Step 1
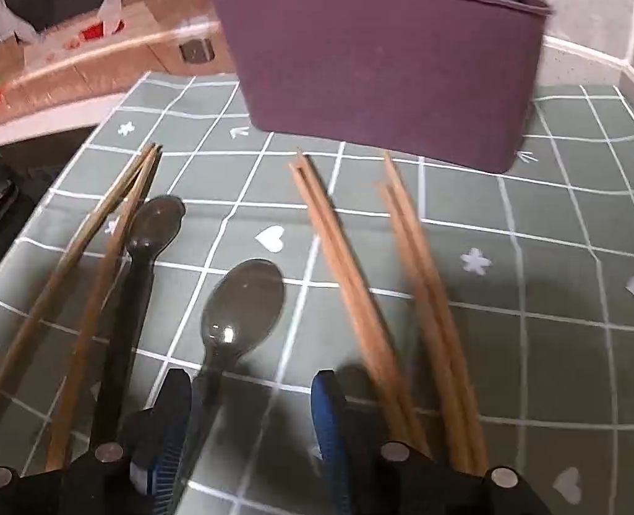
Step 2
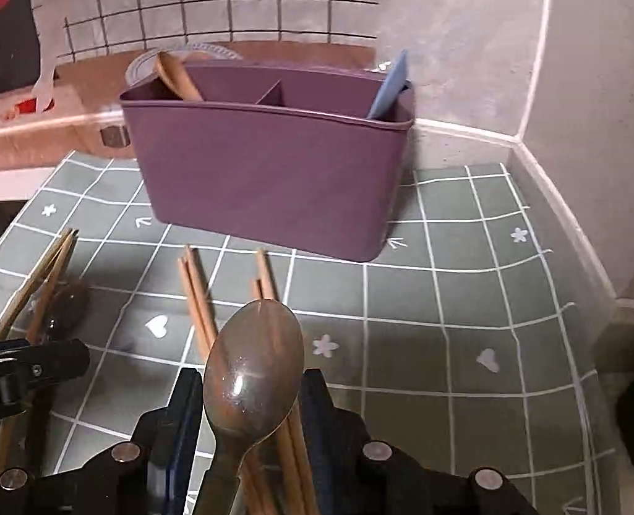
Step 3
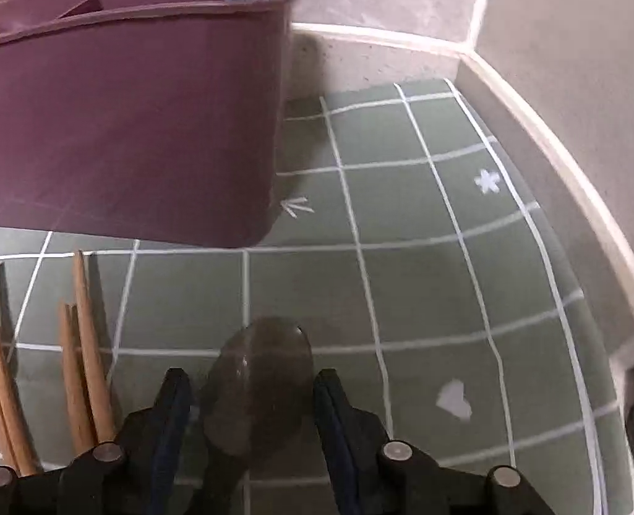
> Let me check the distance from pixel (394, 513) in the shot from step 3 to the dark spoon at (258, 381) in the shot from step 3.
About 68 mm
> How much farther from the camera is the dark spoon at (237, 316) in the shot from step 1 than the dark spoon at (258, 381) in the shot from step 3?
37 mm
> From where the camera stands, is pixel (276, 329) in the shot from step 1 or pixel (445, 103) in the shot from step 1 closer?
Pixel (276, 329) in the shot from step 1
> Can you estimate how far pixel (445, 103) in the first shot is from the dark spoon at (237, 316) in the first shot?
About 153 mm
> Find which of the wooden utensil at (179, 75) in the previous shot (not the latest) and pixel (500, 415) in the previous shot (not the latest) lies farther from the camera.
The wooden utensil at (179, 75) in the previous shot (not the latest)
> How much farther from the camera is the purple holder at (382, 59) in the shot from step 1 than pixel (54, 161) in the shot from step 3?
62 mm
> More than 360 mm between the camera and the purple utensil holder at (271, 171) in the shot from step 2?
No
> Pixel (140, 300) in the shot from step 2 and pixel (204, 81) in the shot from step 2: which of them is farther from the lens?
Pixel (204, 81) in the shot from step 2
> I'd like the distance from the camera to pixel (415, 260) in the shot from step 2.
About 264 mm
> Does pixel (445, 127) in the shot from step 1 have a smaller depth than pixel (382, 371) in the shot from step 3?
No
